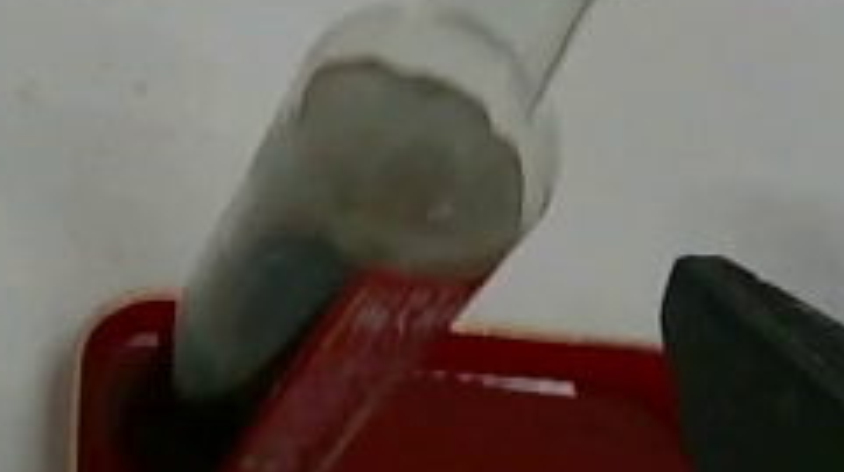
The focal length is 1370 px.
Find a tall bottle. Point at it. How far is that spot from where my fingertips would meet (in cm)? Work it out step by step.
Where the fingertips would meet: pixel (273, 290), depth: about 14.9 cm
Tall bottle: pixel (400, 173), depth: about 28.8 cm
Ahead = object depth - fingertip depth = 28.8 - 14.9 = 13.9 cm
Right of the fingertips: about 2.2 cm
Down from the fingertips: about -0.9 cm
Total distance = sqrt(ahead^2 + right^2 + down^2) = sqrt(13.9^2 + 2.2^2 + (-0.9)^2) = 14.1 cm
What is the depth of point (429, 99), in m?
0.285
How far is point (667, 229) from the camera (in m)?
0.554
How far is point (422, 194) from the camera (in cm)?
28.9
